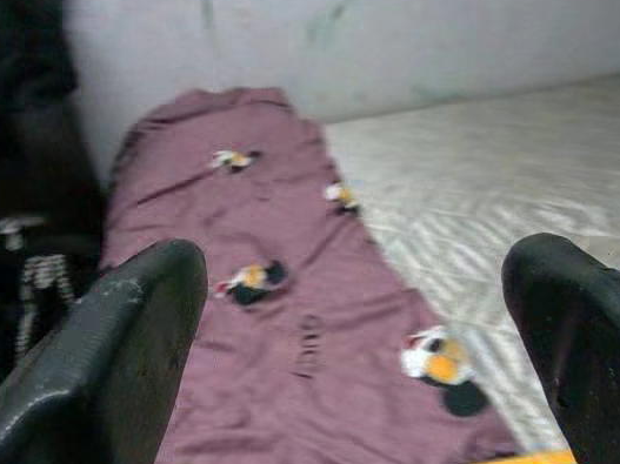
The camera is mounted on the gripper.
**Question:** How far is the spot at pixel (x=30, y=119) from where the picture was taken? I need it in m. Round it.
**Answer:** 0.91 meters

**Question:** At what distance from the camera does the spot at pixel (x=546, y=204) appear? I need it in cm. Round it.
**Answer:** 84 centimeters

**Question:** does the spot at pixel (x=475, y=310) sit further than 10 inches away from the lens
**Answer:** Yes

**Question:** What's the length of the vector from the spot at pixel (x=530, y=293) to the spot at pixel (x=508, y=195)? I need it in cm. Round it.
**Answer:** 86 centimeters

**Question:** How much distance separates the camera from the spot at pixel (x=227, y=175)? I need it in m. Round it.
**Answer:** 1.01 meters

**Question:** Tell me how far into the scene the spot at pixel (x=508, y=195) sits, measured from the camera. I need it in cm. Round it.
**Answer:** 88 centimeters

